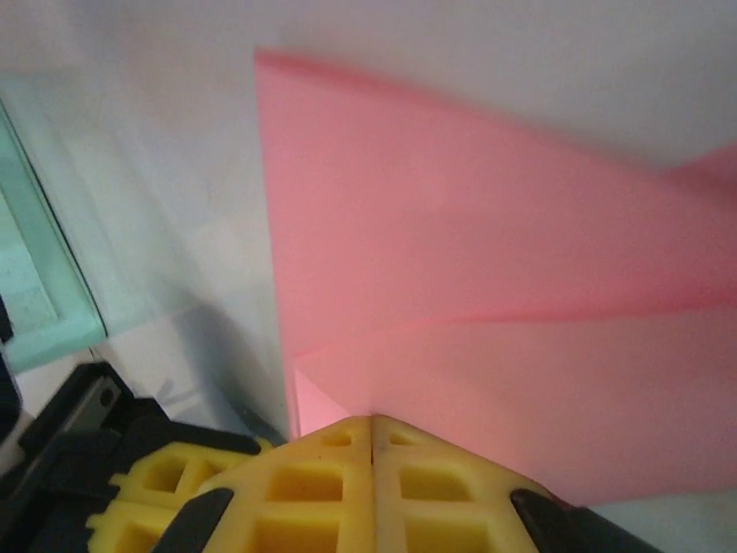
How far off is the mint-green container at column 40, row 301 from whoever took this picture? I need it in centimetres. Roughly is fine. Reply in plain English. Looking through the camera, the mint-green container at column 40, row 301 is about 37 cm away.
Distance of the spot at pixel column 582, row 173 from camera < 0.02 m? no
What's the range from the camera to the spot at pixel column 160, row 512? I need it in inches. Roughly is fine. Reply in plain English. Along the camera's viewing axis, the spot at pixel column 160, row 512 is 5 in out.
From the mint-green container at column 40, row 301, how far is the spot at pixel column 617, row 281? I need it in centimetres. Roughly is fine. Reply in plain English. The distance of the mint-green container at column 40, row 301 from the spot at pixel column 617, row 281 is about 43 cm.
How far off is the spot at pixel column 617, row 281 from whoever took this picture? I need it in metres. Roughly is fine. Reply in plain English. In camera coordinates, the spot at pixel column 617, row 281 has a depth of 0.05 m.
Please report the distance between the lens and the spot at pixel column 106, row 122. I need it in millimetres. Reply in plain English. The z-distance from the camera to the spot at pixel column 106, row 122 is 165 mm.
